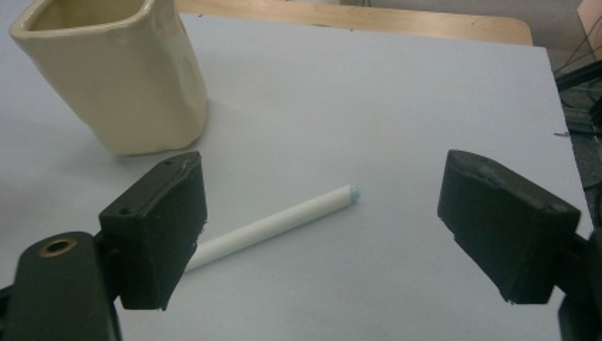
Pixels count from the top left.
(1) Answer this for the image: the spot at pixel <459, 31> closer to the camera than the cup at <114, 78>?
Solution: nope
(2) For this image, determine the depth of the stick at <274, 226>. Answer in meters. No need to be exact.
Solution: 0.20m
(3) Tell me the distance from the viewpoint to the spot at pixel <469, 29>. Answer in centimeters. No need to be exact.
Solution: 38cm
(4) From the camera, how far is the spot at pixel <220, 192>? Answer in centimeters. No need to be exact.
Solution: 23cm
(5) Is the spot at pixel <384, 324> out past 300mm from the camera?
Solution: nope
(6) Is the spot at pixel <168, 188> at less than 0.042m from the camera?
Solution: nope
